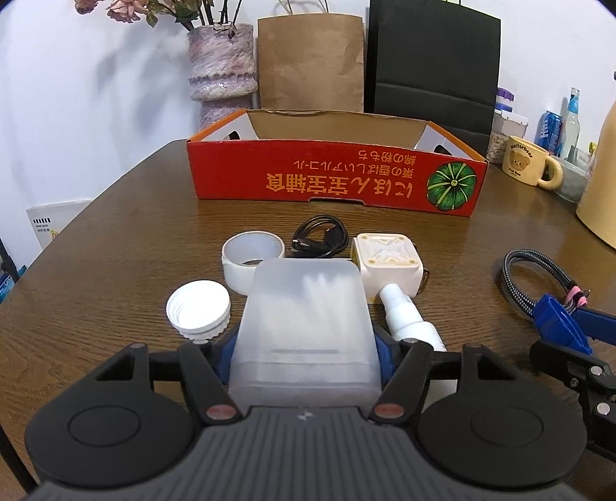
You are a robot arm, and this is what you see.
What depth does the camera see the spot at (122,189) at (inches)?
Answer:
The depth is 14.4in.
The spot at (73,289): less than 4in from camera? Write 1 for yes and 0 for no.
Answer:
0
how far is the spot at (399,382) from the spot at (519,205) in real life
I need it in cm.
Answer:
Straight line: 42.3cm.
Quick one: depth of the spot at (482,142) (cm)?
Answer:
Its depth is about 47.9cm.
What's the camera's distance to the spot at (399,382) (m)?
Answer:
Its depth is about 0.072m.
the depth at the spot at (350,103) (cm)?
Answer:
Roughly 49.6cm.
